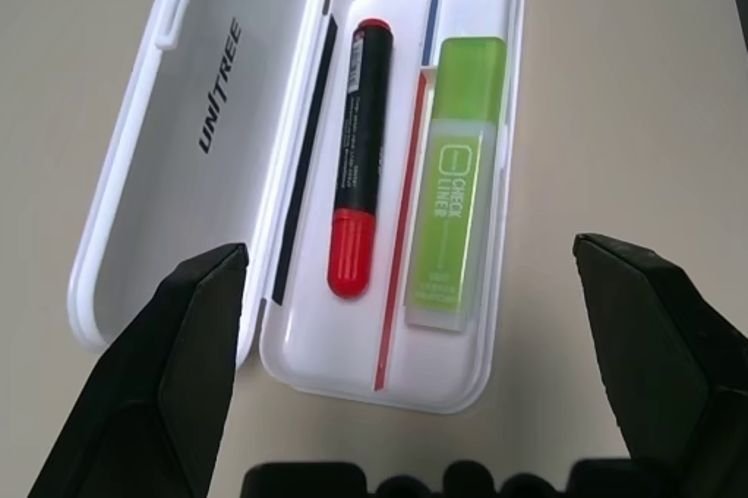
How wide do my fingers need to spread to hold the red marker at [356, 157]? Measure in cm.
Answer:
1.7 centimetres.
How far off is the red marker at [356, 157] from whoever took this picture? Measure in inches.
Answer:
9.3 inches.
